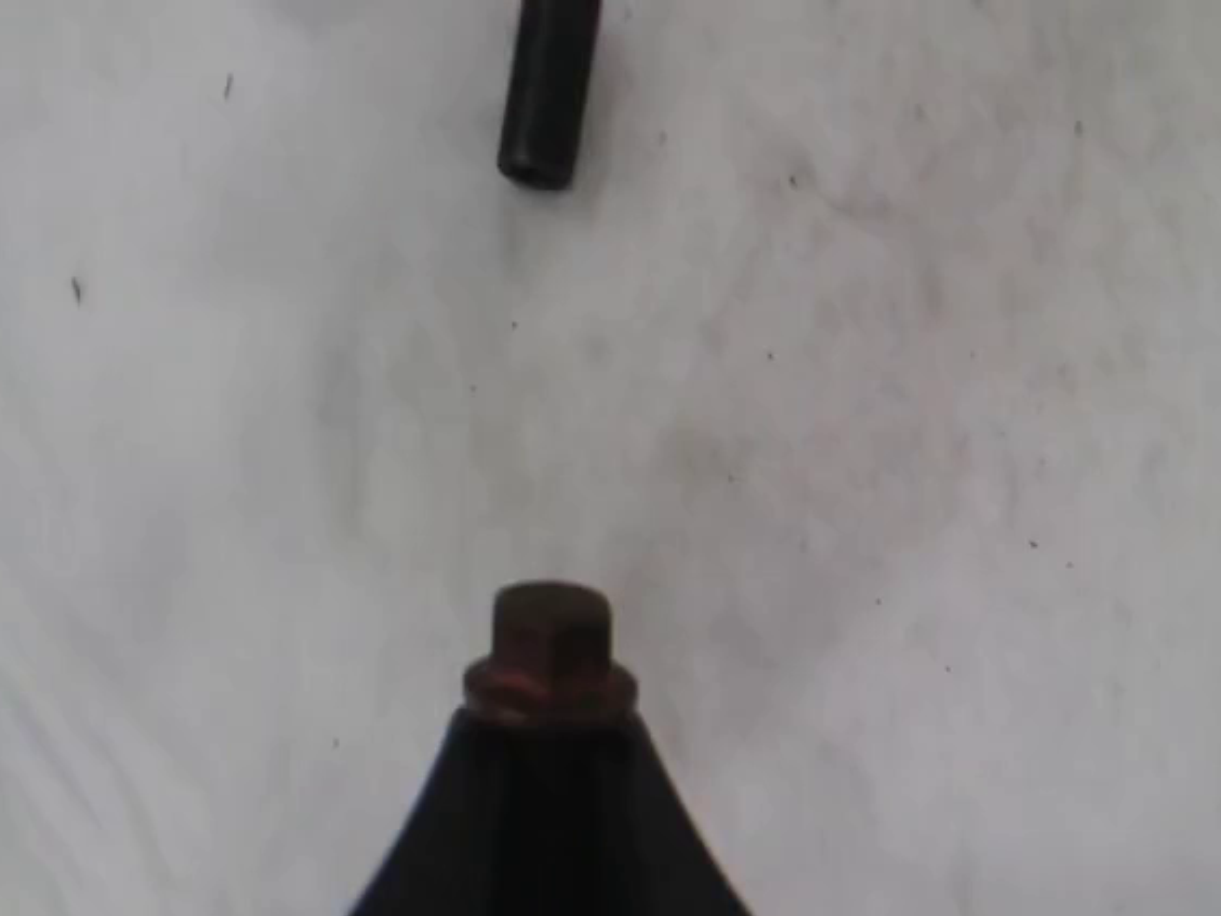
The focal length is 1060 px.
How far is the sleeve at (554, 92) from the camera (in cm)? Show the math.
True size ≈ 1.5 cm
Edge pixels: (509, 85), (586, 98)
Size in the image = √((586 − 509)² + (98 − 85)²) = 78 px
Distance from the camera = focal length × true size / size in the image = 1060 × 1.5 / 78 = 20.4 cm
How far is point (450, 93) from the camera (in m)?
0.211
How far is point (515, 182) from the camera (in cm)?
21.5
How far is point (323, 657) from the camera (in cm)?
21.9
